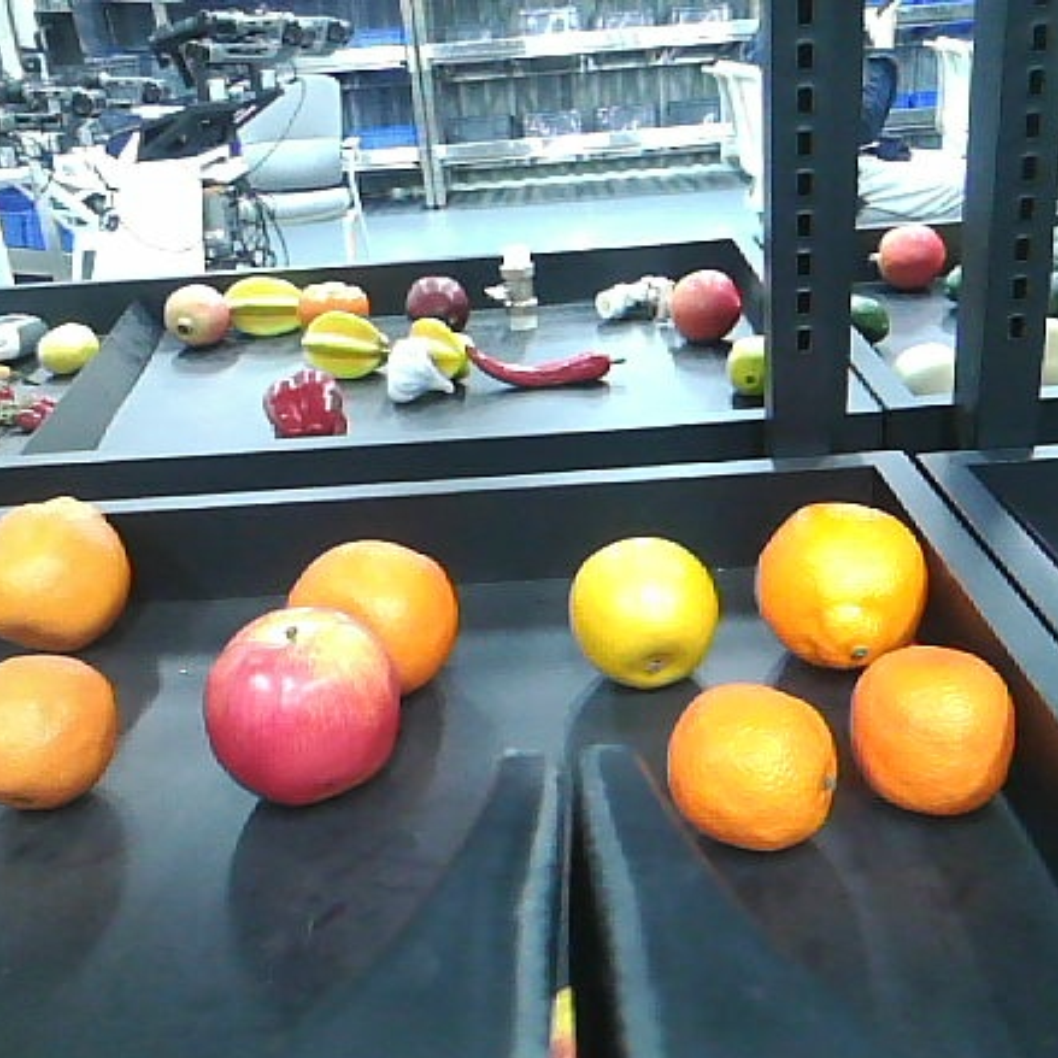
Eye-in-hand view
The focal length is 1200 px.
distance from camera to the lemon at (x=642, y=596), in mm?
643 mm
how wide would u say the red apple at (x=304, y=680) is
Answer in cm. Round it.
9 cm
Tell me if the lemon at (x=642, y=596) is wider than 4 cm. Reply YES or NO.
YES
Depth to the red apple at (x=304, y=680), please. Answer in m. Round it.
0.56 m
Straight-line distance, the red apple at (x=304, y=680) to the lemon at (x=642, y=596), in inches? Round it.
7 in
